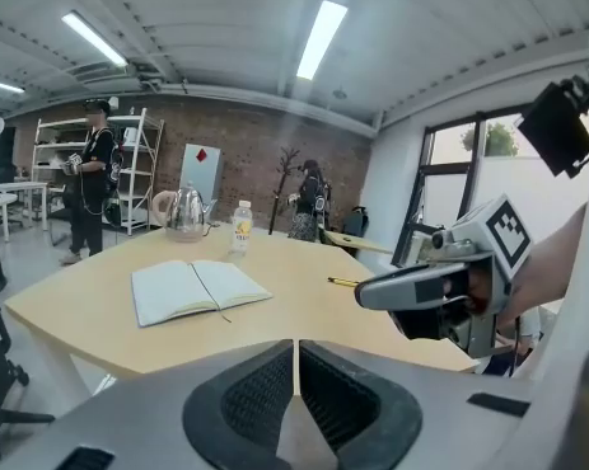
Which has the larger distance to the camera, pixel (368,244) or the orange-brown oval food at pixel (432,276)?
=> Orange-brown oval food not visible
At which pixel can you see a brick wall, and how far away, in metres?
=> (262,174), 3.31 metres
